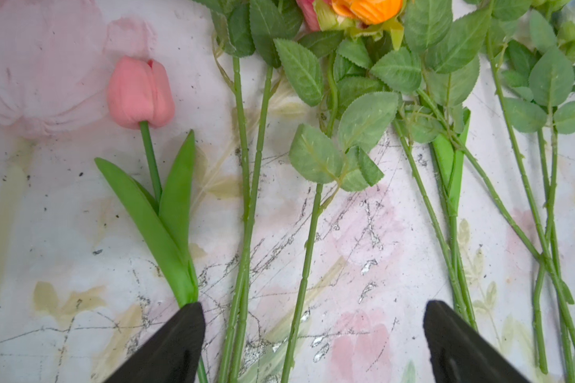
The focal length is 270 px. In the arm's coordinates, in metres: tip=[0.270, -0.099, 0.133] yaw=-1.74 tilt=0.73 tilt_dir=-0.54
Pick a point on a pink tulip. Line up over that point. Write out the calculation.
Pink tulip: at (139, 93)
Spot straight below the gripper: (267, 269)
Gap right in the image ≈ -0.087 m
Gap up in the image ≈ 0.105 m
Image right, in the arm's axes = (cos(yaw), sin(yaw)) = (cos(-1.74), sin(-1.74)) = (-0.168, -0.986)
Image up, in the arm's axes = (-sin(yaw), cos(yaw)) = (0.986, -0.168)
Move = gap right × image right + gap up × image up = -0.087 × (-0.168, -0.986) + 0.105 × (0.986, -0.168) = (0.118, 0.068) m
Goal = tip + move = (0.270, -0.099) + (0.118, 0.068) = (0.388, -0.031) m
Length of the move = √(0.118² + 0.068²) = 0.136 m
Already lined up (within 0.02 m)? 0.136 ≥ 0.02, so no
